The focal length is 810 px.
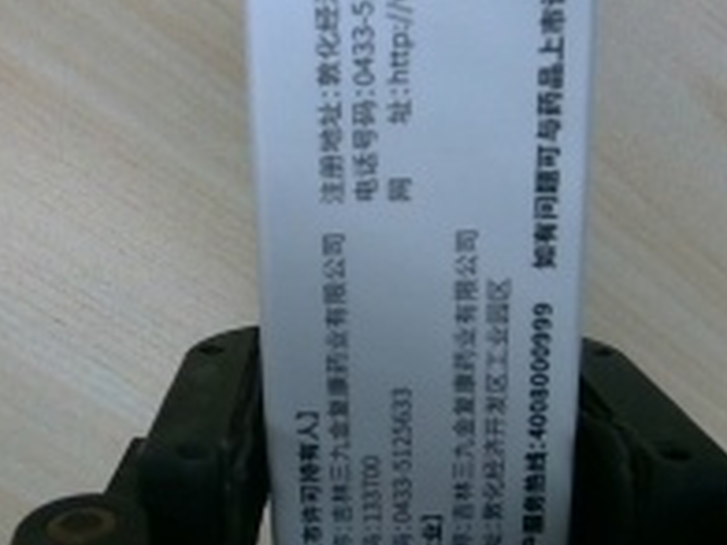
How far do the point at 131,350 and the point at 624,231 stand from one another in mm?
103

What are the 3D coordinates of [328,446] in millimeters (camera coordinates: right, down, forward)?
(-4, 17, 78)

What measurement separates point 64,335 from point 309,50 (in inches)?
4.51

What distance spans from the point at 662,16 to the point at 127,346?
0.123 m

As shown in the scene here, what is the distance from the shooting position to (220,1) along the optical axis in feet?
0.506

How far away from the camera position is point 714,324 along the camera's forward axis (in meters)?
0.166

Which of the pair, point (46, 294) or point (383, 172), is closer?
point (383, 172)

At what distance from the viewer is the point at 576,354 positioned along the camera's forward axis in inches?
3.04

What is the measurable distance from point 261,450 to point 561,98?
1.81 inches

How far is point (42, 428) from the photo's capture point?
16.9 centimetres

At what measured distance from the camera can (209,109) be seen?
0.517 ft

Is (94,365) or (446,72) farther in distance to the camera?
(94,365)

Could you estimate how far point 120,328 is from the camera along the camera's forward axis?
0.165m

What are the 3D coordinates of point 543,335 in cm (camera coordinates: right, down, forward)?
(1.7, 0.6, 7.6)

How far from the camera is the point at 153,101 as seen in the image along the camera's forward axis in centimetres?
15.7

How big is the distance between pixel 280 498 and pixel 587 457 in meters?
0.032

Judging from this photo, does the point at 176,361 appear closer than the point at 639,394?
No

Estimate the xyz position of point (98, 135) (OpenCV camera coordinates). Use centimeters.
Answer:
(-5.2, -2.6, 15.7)

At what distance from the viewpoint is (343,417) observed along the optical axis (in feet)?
0.255

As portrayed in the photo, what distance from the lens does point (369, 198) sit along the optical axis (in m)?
0.074

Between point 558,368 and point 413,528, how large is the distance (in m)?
0.022
